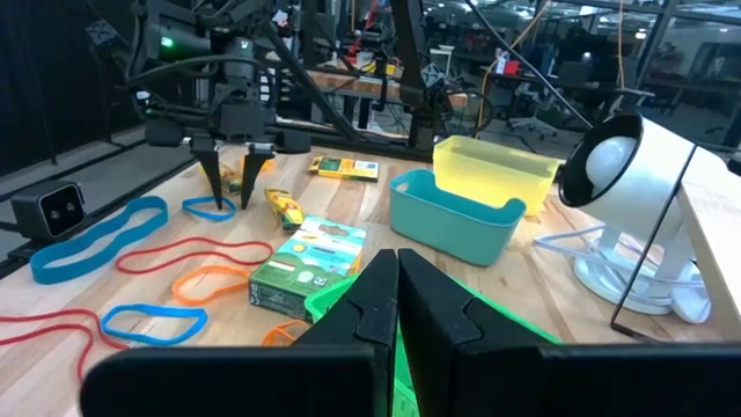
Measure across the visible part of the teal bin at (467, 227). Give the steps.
Real size ≈ 14.3 cm
Edge pixels: (391, 197), (511, 236)
Size in the image = √((511 - 391)² + (236 - 197)²) = 126 px
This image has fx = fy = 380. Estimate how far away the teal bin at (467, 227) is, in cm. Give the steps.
Distance = focal length · real size / size in the image = 380 · 14.3 / 126 = 43.1 cm
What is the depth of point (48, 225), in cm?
35.5
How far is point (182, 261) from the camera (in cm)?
37.4
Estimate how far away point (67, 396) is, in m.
0.237
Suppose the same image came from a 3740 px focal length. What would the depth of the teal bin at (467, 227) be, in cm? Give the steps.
Distance = focal length · real size / size in the image = 3740 · 14.3 / 126 = 424.5 cm
